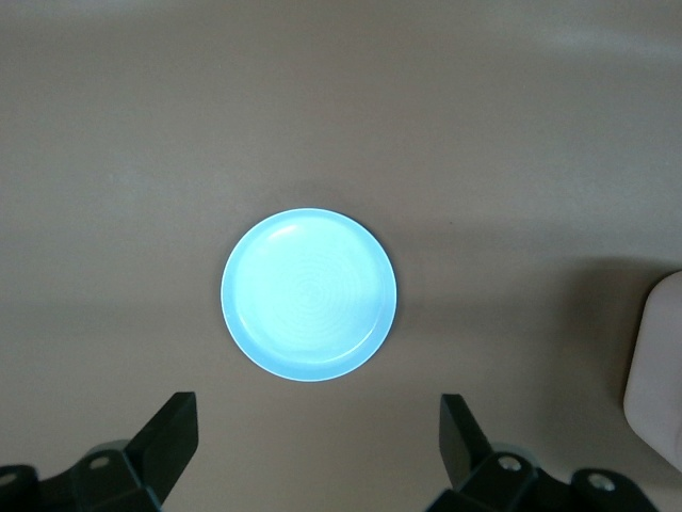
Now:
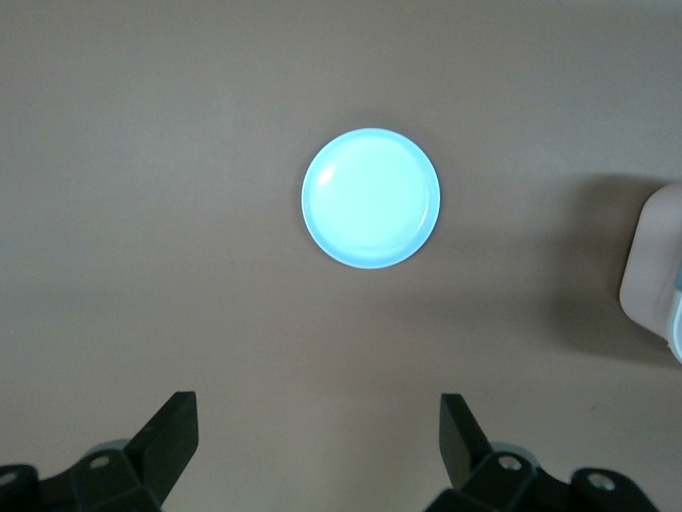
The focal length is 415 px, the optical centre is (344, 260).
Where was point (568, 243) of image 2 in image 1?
[558, 342]
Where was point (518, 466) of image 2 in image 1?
on the gripper
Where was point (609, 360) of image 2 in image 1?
hidden
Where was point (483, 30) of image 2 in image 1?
[443, 85]
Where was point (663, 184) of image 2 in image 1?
[672, 270]
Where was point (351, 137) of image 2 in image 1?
[283, 218]
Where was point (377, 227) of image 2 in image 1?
[319, 327]
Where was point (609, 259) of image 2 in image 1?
[608, 360]
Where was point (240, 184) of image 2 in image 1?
[145, 274]
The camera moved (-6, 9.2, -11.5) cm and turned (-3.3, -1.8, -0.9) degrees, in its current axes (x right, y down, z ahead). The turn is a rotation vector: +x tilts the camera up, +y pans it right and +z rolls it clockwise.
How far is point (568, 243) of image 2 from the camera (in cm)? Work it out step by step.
Same point in image 1: (558, 342)
Lens distortion: small
Corrected for the turn = (558, 342) rotated by (3.3, 1.8, 0.9) degrees = (571, 322)
Shift in y = 322 - 243 = 79 px
Pixels from centre = 322 - 260 = 62 px
Depth = (focal length × move down - pixels from centre × move ahead) / shift = (415 × 9.2 - 62 × (-11.5)) / 79 = (3818 - (-713)) / 79 = 4531 / 79 = 57.4 cm
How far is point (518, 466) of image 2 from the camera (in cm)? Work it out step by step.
Same point in image 1: it moves with the camera, so can't triangulate
Depth by eye ≈ 10.3 cm
